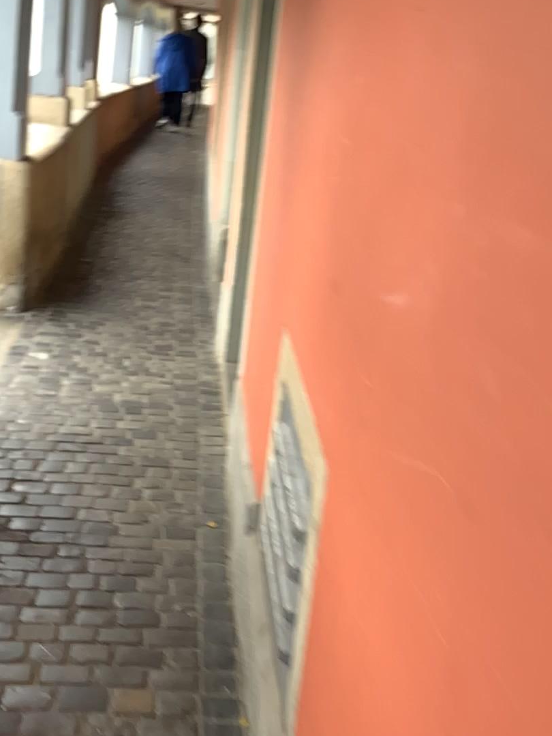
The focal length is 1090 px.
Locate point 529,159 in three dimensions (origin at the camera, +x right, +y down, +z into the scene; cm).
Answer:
(18, -15, 79)

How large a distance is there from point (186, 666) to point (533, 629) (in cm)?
187

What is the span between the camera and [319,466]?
1.74 m

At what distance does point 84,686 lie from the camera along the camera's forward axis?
2.34m

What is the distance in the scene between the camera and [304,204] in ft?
7.56

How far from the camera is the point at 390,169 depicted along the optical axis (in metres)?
1.33

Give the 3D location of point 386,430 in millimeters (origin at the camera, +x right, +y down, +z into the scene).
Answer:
(123, 70, 1223)

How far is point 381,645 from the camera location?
1.15 metres

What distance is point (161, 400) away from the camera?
4279mm

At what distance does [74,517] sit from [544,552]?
2.64 metres

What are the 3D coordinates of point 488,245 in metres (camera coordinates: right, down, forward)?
(0.17, -0.10, 0.88)

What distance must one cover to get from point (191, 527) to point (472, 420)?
238cm

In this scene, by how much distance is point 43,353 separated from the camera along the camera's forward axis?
187 inches

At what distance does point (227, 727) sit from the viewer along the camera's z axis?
7.36ft

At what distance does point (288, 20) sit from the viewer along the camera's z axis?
2685 millimetres
